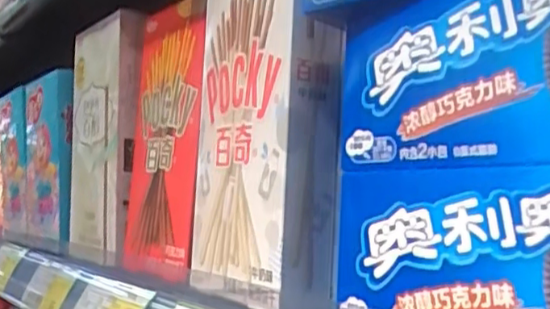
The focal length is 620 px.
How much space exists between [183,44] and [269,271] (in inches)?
6.36

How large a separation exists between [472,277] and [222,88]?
159mm

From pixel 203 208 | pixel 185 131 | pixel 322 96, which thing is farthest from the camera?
pixel 185 131

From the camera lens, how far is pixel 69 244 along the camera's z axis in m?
0.43

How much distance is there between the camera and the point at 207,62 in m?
0.31

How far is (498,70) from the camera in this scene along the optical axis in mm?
167

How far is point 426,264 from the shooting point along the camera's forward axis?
175 millimetres

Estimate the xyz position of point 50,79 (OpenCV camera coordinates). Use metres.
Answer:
(-0.172, -0.058, 0.474)

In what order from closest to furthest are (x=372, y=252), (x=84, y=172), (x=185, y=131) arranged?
(x=372, y=252) → (x=185, y=131) → (x=84, y=172)

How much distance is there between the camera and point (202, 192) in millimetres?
298

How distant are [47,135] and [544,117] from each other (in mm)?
400

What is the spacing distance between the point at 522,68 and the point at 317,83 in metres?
0.10

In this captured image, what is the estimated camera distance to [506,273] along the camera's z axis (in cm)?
15.5

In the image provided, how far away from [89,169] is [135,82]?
7.4 centimetres

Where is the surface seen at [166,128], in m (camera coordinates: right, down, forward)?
(-0.061, -0.015, 0.349)

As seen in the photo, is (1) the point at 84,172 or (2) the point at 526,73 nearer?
(2) the point at 526,73

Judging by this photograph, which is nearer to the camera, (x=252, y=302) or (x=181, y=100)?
(x=252, y=302)

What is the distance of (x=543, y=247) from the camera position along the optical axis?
148 mm

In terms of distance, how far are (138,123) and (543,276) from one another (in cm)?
28.4

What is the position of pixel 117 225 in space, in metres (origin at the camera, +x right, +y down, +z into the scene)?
(-0.099, 0.044, 0.387)

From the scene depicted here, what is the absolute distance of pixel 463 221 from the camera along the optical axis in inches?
6.54

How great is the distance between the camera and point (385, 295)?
0.19 metres
